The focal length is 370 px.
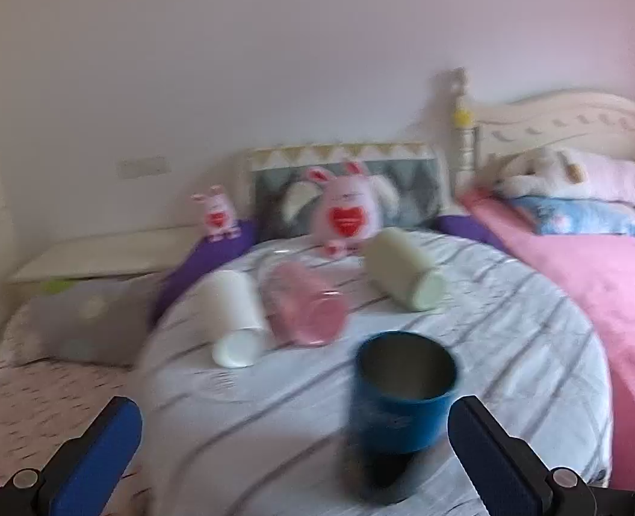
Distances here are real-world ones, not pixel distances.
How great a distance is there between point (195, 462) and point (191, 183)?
1410 mm

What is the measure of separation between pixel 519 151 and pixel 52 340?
1914 millimetres

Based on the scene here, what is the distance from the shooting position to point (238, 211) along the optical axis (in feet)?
4.29

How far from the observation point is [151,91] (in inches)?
52.71

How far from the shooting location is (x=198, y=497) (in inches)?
9.59

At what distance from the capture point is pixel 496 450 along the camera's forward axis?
0.261ft

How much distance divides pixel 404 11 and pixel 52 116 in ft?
5.34

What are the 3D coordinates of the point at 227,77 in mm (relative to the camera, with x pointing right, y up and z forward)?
(-343, 724, 1322)

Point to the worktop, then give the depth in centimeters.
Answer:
[529,354], 34.8 centimeters

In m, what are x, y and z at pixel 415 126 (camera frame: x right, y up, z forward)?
(0.392, 0.526, 1.379)

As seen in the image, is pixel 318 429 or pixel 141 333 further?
pixel 141 333

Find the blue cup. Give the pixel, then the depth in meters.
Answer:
(401, 400), 0.177 meters

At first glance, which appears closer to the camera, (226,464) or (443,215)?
(226,464)

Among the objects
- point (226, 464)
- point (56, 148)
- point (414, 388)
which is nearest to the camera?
point (414, 388)

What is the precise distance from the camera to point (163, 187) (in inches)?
59.74

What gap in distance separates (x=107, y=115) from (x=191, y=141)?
0.43m

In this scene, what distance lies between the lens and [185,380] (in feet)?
1.13

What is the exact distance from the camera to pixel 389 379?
8.89 inches

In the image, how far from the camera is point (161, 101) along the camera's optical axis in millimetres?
1360
